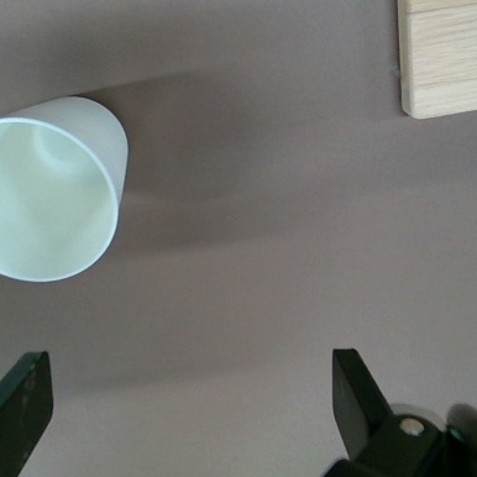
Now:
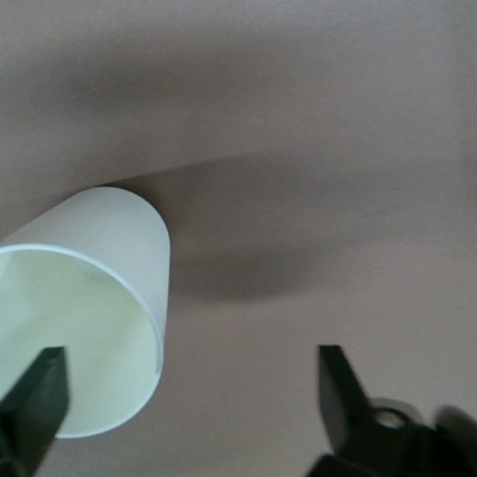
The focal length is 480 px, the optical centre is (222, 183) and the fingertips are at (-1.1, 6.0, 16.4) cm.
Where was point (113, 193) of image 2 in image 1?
[82, 101]
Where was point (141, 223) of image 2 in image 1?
[105, 122]
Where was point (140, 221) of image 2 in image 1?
[104, 121]
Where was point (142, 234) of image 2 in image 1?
[106, 129]
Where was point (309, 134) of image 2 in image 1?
[244, 57]
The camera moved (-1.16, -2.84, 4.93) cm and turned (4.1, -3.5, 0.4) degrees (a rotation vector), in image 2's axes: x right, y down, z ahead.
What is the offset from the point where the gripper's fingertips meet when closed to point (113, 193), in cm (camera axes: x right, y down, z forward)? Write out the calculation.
Match in image 1: (82, 101)
Lens distortion: small
Without the rotation = (82, 101) rotated by (-4.1, 3.5, -0.4) degrees = (114, 138)
Parallax in y = 138 - 193 = -55 px
Pixels from centre = 138 - 183 = -45 px
Depth = (focal length * move down - pixels from centre * move ahead) / parallax = (480 * (-2.84) - (-45) * 4.93) / (-55) = (-1363.2 - (-221.85)) / (-55) = -1141.35 / (-55) = 20.8 cm
Right of the camera = (x - centre x) * depth / focal length = (113 - 222) * 20.8 / 480 = -4.7 cm
Down from the camera = (y - centre y) * depth / focal length = (193 - 183) * 20.8 / 480 = 0.4 cm
Offset = (right, down, depth) - fingertips = (-4.7, 0.4, 20.8) - (-1.1, 6.0, 16.4) = (-3.6, -5.6, 4.4) cm
Between the fingers? no
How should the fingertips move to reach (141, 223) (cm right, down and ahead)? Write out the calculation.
Match in image 1: (105, 122)
Lens distortion: small
Without the rotation = (105, 122) rotated by (-4.1, 3.5, -0.4) degrees = (136, 158)
Parallax in y = 158 - 223 = -65 px
Pixels from centre = 158 - 183 = -25 px
Depth = (focal length * move down - pixels from centre * move ahead) / parallax = (480 * (-2.84) - (-25) * 4.93) / (-65) = (-1363.2 - (-123.25)) / (-65) = -1239.95 / (-65) = 19.1 cm
Right of the camera = (x - centre x) * depth / focal length = (141 - 222) * 19.1 / 480 = -3.2 cm
Down from the camera = (y - centre y) * depth / focal length = (223 - 183) * 19.1 / 480 = 1.6 cm
Offset = (right, down, depth) - fingertips = (-3.2, 1.6, 19.1) - (-1.1, 6.0, 16.4) = (-2.1, -4.4, 2.7) cm
Between the fingers? no
